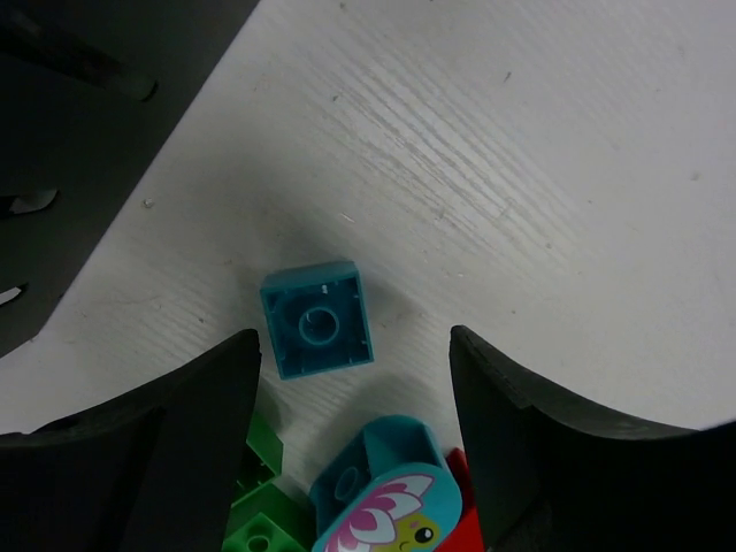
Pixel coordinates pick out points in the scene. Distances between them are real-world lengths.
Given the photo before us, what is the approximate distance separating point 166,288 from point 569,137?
0.155 meters

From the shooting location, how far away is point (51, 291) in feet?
0.457

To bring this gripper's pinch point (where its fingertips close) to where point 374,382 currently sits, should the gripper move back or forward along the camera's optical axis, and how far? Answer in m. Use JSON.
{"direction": "forward", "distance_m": 0.030}

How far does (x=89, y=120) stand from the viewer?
9.0cm

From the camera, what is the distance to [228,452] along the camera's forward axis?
0.115 m

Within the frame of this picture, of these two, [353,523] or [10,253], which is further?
[353,523]

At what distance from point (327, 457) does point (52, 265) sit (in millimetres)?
120

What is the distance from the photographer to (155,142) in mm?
137

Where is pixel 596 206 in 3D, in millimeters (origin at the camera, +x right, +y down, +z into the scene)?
(87, -28, 173)

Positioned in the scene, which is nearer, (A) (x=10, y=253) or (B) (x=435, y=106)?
(A) (x=10, y=253)

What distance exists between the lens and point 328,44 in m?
0.146

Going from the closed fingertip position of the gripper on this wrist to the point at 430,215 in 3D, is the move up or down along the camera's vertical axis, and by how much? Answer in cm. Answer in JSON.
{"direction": "up", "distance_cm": 4.2}

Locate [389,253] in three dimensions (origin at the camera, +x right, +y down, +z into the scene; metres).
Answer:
(0.007, -0.009, 0.167)

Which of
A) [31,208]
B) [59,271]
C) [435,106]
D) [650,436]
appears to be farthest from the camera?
[435,106]

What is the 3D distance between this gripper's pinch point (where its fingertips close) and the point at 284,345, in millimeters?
23

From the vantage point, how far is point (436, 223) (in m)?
0.166

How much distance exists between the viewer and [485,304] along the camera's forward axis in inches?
6.97

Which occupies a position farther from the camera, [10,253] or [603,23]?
[603,23]

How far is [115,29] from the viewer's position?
7.8 cm

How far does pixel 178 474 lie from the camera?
8.6 centimetres

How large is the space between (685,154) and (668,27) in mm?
46

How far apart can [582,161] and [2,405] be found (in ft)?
0.753

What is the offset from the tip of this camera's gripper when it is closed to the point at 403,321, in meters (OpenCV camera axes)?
(0.018, -0.003, 0.025)

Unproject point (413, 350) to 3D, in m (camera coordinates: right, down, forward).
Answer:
(0.017, 0.028, 0.178)

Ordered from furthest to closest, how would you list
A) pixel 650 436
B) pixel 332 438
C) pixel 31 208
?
pixel 332 438 → pixel 31 208 → pixel 650 436

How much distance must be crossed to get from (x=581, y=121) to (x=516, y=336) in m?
0.084

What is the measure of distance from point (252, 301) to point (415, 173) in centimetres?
7.4
